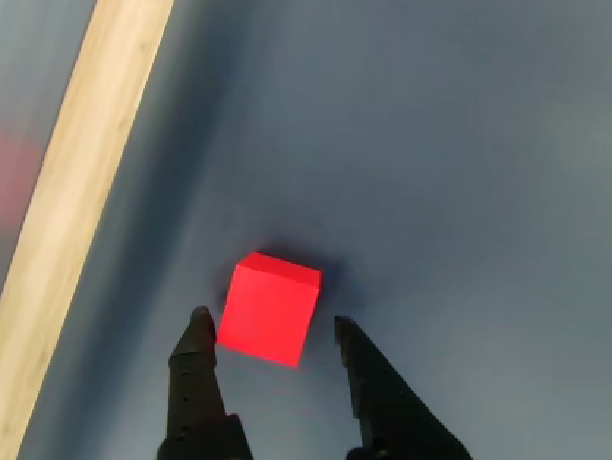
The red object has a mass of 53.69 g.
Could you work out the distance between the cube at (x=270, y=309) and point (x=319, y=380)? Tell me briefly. distance from the cube at (x=270, y=309) to point (x=319, y=380) is roughly 5.1 cm
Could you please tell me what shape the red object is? A cube
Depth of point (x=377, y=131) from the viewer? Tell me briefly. Point (x=377, y=131) is at a depth of 14.3 cm.
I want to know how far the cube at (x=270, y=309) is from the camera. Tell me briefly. The cube at (x=270, y=309) has a depth from the camera of 13.3 cm.
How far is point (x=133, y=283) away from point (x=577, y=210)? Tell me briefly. Taking depth into account, point (x=133, y=283) and point (x=577, y=210) are 18.8 cm apart.
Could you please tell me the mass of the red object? The red object has a mass of 53.69 g.
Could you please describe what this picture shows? A red cube sits on a dark blue-grey surface between two black gripper fingers, with a light wooden strip running along the left side.
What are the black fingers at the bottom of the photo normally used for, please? They are normally used for gripping and picking up objects.
